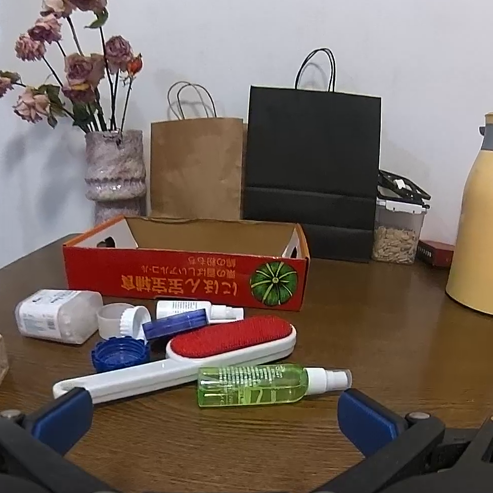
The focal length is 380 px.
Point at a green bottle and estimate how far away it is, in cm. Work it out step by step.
Location: (270, 383)
Edge pixels: (273, 364), (275, 403)
Apparent size = √((275 - 273)² + (403 - 364)²) = 39 px
Actual size ≈ 3.1 cm
Depth = focal length × actual size / apparent size = 380 × 3.1 / 39 = 30.2 cm
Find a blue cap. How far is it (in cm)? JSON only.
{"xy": [113, 353], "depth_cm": 34.2}
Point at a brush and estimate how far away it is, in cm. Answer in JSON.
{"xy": [259, 340], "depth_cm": 34.2}
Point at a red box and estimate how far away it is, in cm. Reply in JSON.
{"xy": [222, 262], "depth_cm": 45.5}
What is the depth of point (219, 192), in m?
0.728
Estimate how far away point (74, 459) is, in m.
0.233
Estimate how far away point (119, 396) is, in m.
0.289
